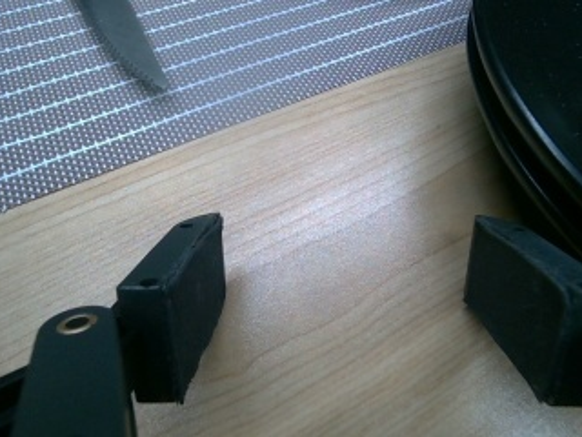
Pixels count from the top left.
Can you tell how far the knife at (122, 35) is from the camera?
155mm
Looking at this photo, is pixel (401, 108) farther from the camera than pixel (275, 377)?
yes
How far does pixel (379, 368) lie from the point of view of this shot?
96mm
